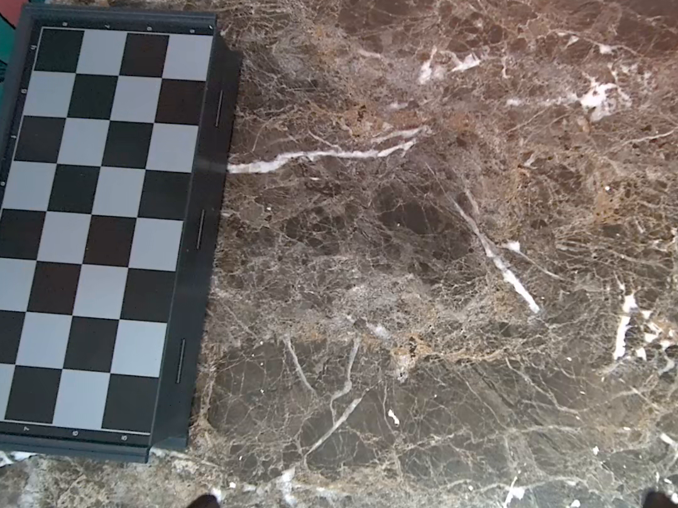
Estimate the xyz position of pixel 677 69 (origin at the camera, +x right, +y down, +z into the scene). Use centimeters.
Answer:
(22.8, -11.9, 25.2)

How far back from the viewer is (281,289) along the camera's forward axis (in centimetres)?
28.5

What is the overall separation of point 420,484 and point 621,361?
14.0 centimetres

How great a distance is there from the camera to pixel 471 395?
244 millimetres

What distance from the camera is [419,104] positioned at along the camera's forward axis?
289 mm

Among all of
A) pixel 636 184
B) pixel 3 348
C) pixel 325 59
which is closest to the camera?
pixel 636 184

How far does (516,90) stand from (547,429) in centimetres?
20.9

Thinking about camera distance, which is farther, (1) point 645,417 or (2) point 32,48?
(2) point 32,48

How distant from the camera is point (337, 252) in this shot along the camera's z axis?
0.28 m

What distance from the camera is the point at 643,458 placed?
0.21 m

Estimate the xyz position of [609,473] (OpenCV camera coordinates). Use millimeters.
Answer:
(158, 121, 217)

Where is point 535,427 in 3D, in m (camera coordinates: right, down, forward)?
(0.117, 0.098, 0.232)

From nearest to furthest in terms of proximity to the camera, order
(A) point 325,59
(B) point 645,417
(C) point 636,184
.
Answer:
(B) point 645,417 < (C) point 636,184 < (A) point 325,59

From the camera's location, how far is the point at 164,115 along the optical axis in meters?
0.28

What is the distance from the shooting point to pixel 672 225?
23.4 cm

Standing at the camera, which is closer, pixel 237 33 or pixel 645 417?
pixel 645 417

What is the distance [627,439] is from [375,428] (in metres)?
0.15

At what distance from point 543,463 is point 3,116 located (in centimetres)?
37.8

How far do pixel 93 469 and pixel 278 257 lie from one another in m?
0.16

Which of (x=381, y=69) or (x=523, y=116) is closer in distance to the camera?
(x=523, y=116)

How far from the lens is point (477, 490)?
23.3 cm

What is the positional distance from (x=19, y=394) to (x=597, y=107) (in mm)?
379

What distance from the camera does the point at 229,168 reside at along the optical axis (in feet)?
1.02
